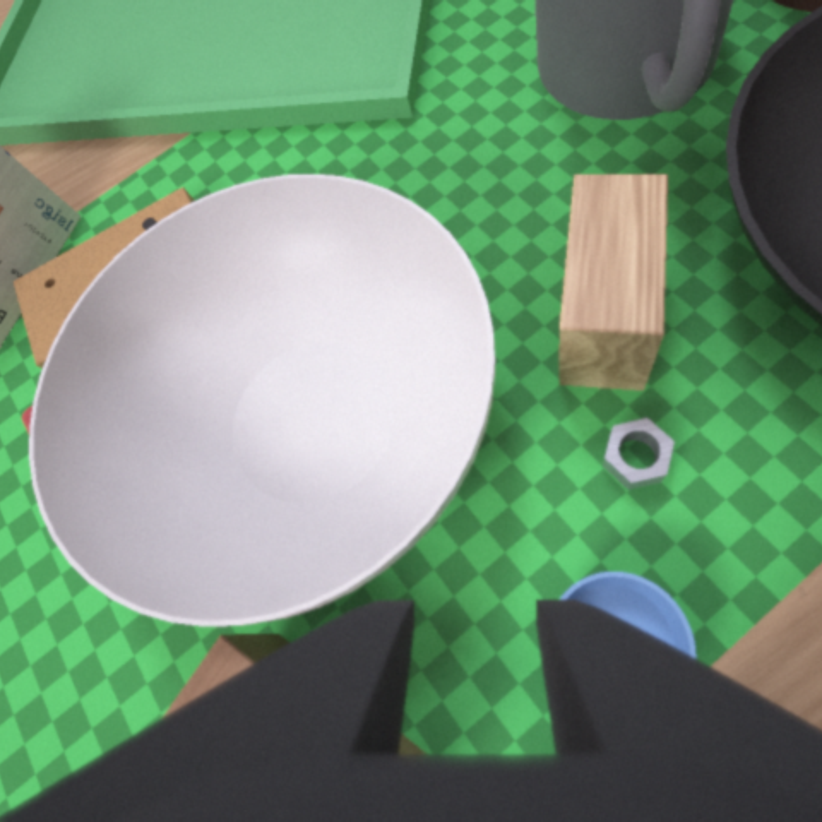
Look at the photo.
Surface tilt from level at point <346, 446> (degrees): 0 degrees
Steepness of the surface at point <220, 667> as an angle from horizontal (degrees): 0 degrees
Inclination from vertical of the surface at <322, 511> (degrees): 63 degrees
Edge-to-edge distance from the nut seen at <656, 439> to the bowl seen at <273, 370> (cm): 4 centimetres
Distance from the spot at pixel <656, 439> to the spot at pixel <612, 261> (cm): 6 centimetres
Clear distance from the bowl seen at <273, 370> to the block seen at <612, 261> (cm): 2 centimetres
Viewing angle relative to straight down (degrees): 25 degrees
